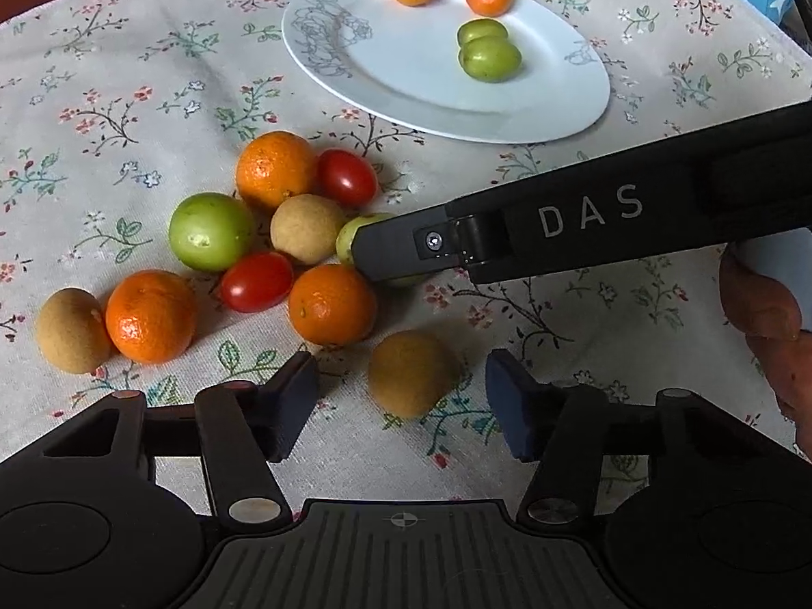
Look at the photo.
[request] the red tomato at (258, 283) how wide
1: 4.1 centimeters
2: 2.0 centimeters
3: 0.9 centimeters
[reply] 2
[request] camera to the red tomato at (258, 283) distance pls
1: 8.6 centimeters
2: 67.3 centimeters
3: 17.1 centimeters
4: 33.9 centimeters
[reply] 3
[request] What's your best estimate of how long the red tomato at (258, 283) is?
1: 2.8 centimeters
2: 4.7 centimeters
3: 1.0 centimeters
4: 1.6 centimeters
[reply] 1
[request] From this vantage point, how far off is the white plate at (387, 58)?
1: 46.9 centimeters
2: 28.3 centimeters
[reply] 2
